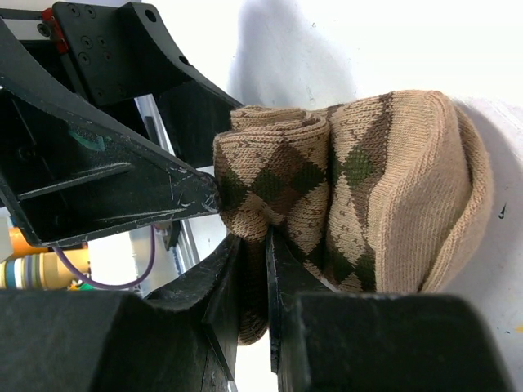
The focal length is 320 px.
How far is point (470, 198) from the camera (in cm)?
7.7
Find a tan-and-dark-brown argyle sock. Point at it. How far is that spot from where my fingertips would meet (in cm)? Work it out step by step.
Where the fingertips would meet: pixel (256, 234), depth: about 14.9 cm
Tan-and-dark-brown argyle sock: pixel (407, 165), depth: about 7.9 cm
Ahead = object depth - fingertip depth = 7.9 - 14.9 = -7.0 cm
Right of the fingertips: about 4.0 cm
Down from the fingertips: about -2.6 cm
Total distance = sqrt(ahead^2 + right^2 + down^2) = sqrt((-7.0)^2 + 4.0^2 + (-2.6)^2) = 8.5 cm
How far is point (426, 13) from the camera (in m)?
0.099
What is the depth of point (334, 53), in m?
0.135
